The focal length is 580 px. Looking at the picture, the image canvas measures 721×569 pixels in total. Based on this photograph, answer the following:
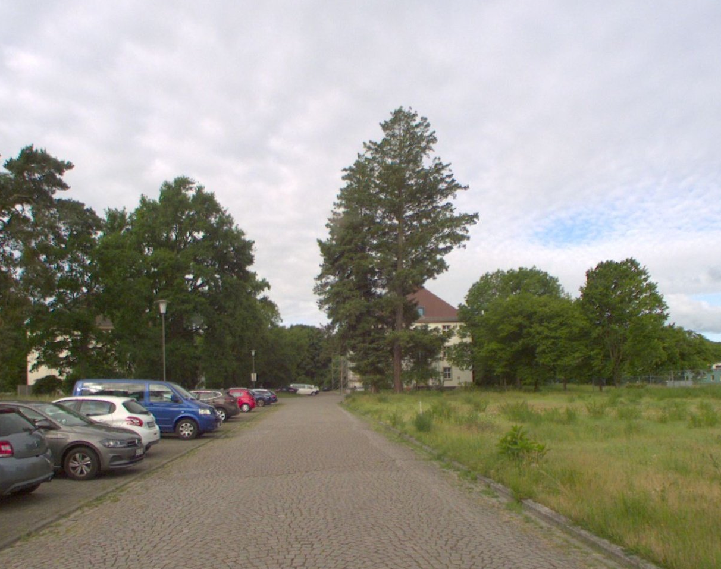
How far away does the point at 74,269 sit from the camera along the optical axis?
193 ft

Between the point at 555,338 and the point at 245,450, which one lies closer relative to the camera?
the point at 245,450

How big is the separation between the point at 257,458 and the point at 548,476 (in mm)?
6363

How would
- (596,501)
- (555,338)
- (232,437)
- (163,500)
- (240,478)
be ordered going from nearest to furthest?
(596,501) < (163,500) < (240,478) < (232,437) < (555,338)

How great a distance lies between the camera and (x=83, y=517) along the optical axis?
6949mm

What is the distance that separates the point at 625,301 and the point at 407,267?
19214 mm

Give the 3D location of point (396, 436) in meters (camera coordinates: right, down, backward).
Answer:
(1.11, 4.68, -17.53)

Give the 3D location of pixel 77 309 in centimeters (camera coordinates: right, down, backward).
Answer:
(-2759, 237, -5493)

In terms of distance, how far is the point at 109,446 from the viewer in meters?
10.1

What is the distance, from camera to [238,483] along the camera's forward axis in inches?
351

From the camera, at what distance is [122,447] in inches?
406

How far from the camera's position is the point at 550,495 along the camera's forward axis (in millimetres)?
6929

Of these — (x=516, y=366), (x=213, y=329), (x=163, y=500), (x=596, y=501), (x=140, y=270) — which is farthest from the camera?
(x=213, y=329)

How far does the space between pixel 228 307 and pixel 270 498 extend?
203ft

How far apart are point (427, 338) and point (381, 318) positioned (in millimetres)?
6566

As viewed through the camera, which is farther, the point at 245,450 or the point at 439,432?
the point at 439,432

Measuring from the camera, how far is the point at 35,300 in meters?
43.0

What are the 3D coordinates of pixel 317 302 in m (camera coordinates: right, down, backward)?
(-5.01, 2.10, -65.74)

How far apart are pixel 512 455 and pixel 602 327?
1921 inches

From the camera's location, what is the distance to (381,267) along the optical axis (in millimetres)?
57241

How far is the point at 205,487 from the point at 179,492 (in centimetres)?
42

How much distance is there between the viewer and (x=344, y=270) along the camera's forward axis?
200ft

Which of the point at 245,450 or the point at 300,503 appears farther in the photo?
the point at 245,450
